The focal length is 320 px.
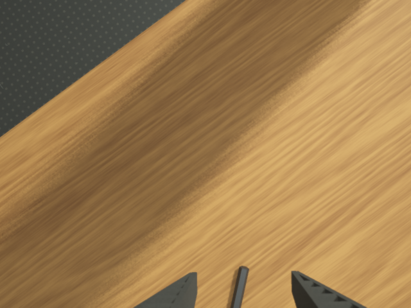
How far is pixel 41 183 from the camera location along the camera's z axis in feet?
0.59

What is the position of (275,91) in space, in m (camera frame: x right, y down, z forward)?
(0.038, -0.034, 0.170)

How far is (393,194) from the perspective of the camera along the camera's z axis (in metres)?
0.16

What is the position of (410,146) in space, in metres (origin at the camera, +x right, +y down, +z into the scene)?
(0.110, -0.004, 0.164)

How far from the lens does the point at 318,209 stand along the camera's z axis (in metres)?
0.17

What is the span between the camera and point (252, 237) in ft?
0.56

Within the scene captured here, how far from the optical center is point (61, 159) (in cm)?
17.9

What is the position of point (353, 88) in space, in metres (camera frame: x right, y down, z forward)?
(0.080, -0.036, 0.167)

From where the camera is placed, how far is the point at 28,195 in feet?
0.59

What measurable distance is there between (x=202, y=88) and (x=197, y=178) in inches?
1.94

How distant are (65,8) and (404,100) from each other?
904 mm

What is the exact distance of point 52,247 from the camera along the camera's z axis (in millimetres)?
178

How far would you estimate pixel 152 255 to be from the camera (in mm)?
173

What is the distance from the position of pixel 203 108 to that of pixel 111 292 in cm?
11.0

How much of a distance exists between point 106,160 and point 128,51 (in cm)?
6.0

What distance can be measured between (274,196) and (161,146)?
0.07 metres

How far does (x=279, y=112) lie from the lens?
0.557 ft
